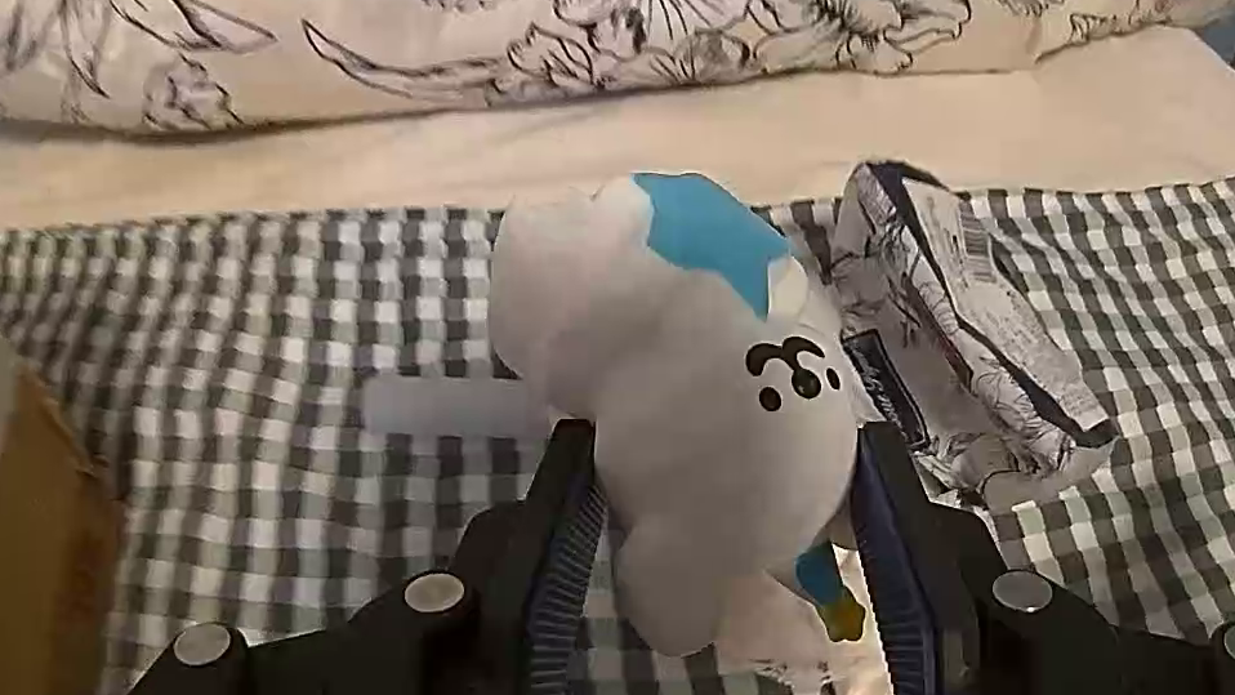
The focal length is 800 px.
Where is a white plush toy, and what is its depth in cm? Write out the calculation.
Location: (656, 311)
Opposite edges: (632, 175), (724, 608)
Size in pixels = √((724 - 632)² + (608 - 175)²) = 443 px
True size ≈ 6.2 cm
Depth = focal length · true size / size in pixels = 800 · 6.2 / 443 = 11.2 cm
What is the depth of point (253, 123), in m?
0.347
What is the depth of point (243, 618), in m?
0.196
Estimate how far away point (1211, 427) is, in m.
0.278
